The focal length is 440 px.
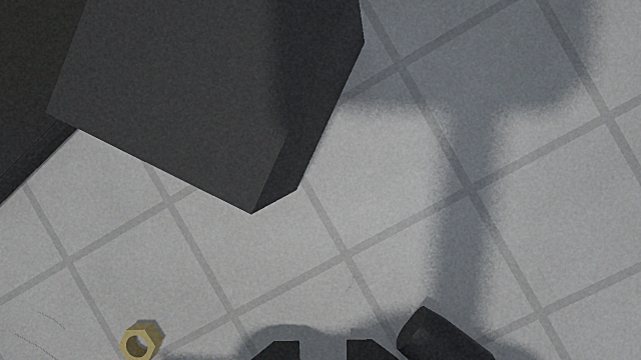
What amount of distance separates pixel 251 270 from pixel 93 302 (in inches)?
1.95

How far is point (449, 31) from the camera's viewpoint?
111 mm

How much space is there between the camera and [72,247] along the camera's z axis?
5.09 inches

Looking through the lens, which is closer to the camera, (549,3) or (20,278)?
(549,3)

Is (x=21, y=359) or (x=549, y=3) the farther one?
(x=21, y=359)

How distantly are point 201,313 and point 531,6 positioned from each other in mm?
119

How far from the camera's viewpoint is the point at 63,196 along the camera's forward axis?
5.05 inches

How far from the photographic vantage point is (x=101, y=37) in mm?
78

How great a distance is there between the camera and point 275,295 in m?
0.122

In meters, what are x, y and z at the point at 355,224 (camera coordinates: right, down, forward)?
(0.009, 0.012, 0.118)

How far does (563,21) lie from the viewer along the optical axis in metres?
0.107

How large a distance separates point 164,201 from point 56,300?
0.046m

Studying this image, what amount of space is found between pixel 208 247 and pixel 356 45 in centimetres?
6.8

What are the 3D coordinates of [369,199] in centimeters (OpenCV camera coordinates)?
(1.3, 0.5, 11.7)

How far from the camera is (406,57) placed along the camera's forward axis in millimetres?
113

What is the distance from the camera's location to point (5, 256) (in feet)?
0.434

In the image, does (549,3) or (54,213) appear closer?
(549,3)
